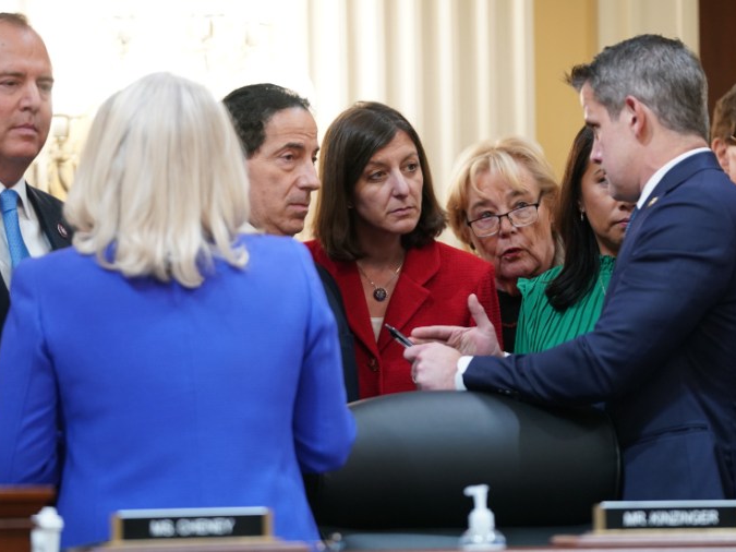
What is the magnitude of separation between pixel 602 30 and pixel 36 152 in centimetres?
408

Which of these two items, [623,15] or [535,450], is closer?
[535,450]

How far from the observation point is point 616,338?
4.92 metres

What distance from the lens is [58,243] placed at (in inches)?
254

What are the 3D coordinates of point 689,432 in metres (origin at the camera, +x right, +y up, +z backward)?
(0.56, -0.27, -4.97)

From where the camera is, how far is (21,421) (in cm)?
414

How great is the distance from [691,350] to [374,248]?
79.5 inches

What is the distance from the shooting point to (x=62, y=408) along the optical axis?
4264 millimetres

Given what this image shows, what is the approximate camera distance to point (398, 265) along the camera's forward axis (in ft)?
23.0

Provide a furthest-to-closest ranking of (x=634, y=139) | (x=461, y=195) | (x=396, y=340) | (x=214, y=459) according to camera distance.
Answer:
(x=461, y=195) > (x=396, y=340) > (x=634, y=139) > (x=214, y=459)

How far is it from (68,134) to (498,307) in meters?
2.42

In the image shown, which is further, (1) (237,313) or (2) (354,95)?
(2) (354,95)

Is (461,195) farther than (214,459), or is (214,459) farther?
(461,195)

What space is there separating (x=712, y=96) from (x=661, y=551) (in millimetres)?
7354

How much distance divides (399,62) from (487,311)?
2.95 m

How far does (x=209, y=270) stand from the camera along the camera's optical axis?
164 inches

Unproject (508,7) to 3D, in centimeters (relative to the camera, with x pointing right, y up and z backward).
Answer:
(49, 93, -986)

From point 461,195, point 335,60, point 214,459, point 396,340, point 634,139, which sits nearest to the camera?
point 214,459

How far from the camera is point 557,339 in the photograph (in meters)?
6.37

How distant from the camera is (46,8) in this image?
938 centimetres

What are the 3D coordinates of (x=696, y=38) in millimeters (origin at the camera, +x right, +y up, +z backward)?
(1168, 844, -10142)

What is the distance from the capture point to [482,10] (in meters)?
9.79

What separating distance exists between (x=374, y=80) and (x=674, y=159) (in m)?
4.35
